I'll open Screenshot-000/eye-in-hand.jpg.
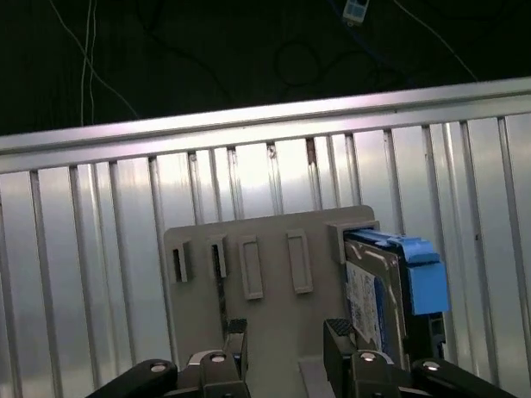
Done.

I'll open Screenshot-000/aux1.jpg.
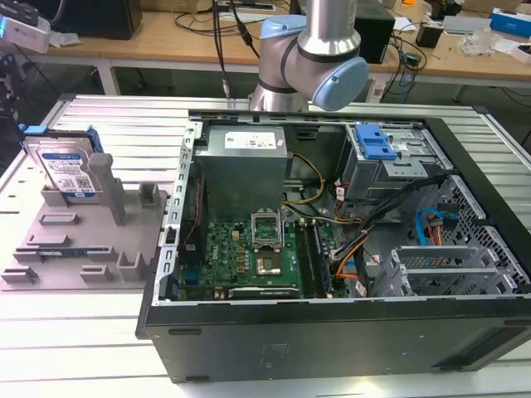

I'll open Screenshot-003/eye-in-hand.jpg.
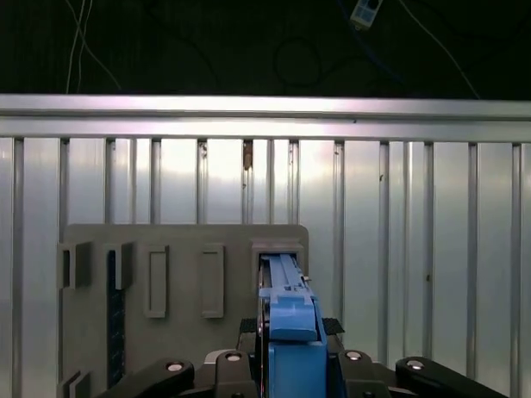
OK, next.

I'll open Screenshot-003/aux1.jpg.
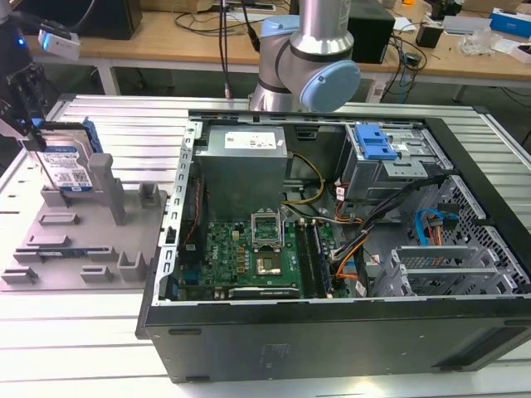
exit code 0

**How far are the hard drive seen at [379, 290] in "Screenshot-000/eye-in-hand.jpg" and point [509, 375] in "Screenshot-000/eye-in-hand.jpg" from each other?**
Roughly 24.3cm.

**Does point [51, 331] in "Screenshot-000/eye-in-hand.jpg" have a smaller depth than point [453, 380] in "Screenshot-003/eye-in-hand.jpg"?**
No.

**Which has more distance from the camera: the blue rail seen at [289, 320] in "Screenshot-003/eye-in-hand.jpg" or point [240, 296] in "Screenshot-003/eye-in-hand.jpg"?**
Point [240, 296] in "Screenshot-003/eye-in-hand.jpg".

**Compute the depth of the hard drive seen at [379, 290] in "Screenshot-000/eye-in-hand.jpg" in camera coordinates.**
Roughly 22.2cm.

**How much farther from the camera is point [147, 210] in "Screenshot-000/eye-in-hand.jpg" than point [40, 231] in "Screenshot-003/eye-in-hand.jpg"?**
4.8cm.

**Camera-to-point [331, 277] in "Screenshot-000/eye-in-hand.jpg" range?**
Roughly 33.3cm.

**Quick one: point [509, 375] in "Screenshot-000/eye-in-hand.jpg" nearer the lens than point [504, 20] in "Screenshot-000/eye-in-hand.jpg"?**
Yes.

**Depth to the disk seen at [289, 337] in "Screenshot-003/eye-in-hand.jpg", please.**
Roughly 12.6cm.

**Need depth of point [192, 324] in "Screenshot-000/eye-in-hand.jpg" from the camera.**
Roughly 33.2cm.

